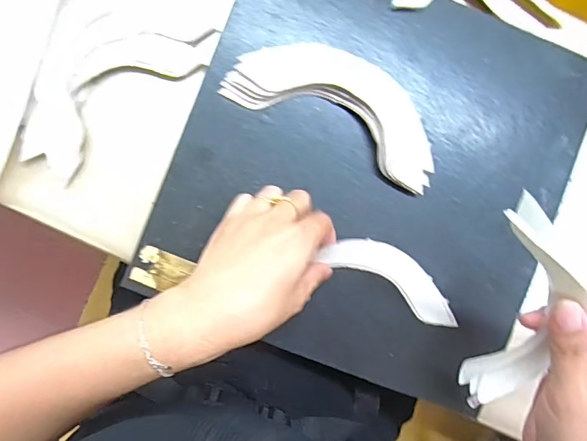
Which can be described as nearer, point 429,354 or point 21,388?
point 21,388

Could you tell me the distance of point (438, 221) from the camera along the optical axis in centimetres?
35.5

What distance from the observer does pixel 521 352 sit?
0.942 feet

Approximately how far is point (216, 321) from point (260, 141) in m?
0.15

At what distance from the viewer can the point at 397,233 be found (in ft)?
1.16

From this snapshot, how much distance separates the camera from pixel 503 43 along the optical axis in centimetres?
35.7

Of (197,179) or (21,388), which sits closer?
(21,388)

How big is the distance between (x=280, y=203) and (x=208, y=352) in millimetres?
111

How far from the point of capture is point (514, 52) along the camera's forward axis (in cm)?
35.9

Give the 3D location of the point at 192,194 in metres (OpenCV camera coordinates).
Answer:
(-0.079, -0.020, 0.342)

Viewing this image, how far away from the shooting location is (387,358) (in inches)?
14.06

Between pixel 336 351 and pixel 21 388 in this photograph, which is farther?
pixel 336 351

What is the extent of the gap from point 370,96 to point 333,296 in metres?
0.16

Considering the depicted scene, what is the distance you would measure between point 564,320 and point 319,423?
205mm

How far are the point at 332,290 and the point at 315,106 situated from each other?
0.481ft

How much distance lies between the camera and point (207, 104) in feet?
1.12

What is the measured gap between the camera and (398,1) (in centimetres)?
34.5

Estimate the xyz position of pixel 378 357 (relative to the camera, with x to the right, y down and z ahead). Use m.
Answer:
(0.069, 0.112, 0.357)

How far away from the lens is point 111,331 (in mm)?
260

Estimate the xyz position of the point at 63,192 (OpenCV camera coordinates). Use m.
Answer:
(-0.191, -0.023, 0.357)

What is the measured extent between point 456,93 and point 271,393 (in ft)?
0.94
